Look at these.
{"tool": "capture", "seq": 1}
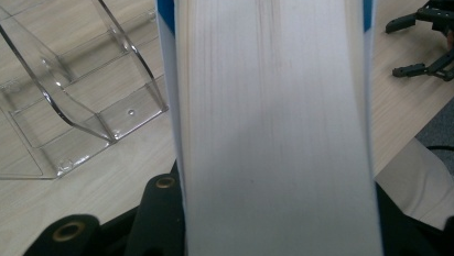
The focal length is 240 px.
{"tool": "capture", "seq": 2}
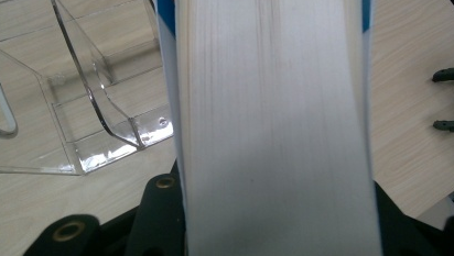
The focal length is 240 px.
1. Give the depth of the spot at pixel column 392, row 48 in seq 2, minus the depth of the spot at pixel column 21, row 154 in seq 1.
108 mm
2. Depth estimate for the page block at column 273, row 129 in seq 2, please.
62 mm
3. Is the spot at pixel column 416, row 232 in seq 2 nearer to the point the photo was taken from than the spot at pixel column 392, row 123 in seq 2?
yes
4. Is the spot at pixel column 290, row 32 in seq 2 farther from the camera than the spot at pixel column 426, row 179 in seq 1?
no
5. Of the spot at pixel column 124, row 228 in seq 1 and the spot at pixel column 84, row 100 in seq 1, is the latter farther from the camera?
yes
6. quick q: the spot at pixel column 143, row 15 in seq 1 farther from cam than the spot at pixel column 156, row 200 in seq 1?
yes
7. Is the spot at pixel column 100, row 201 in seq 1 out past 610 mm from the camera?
no
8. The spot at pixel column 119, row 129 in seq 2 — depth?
238 mm
